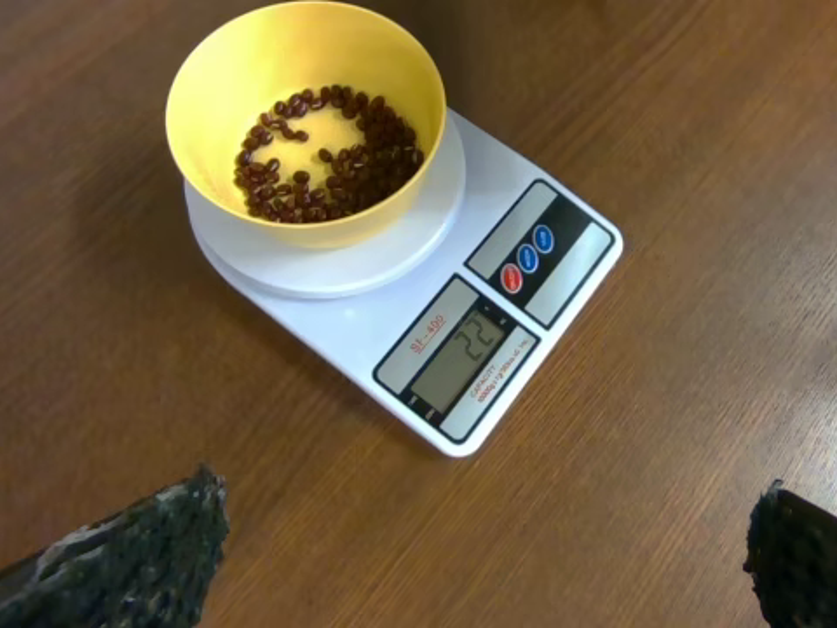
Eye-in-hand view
the white scale at (x=435, y=307) lateral side relative to the gripper	Left
TCP to the white scale at (x=435, y=307) along tool axis	19 centimetres
closer_to_gripper the display at (x=447, y=375) or the pale yellow bowl at (x=295, y=46)	The display
fingertip plane to the round blue button at (x=543, y=236)	22 centimetres
